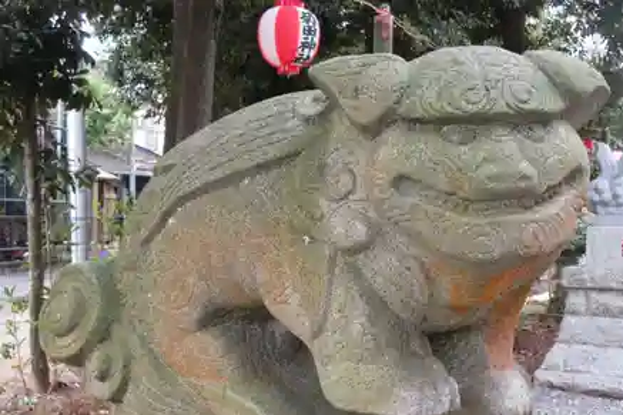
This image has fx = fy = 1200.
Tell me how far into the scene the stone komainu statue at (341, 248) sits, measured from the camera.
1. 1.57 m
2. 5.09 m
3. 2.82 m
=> 1. 1.57 m
